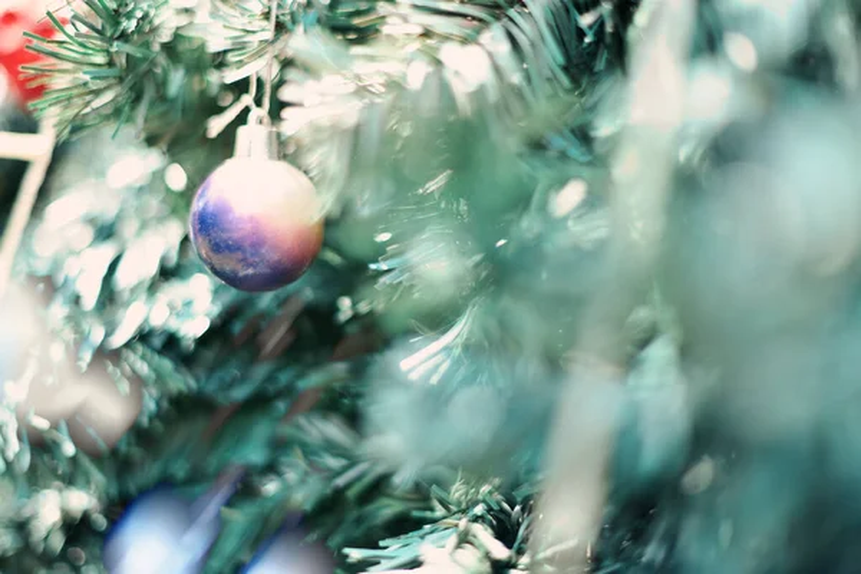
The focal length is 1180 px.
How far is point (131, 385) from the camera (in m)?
0.453
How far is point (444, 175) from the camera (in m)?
0.347
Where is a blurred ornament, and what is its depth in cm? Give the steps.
Pixel: (257, 215)
Opposite edges: (254, 122), (259, 290)
Size in the image = sqrt((259 - 254)**2 + (290 - 122)**2) = 168 px
Actual size ~ 5.0 cm
Distance = focal length * actual size / size in the image = 1180 * 5.0 / 168 = 35.1 cm
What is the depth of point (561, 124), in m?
0.318
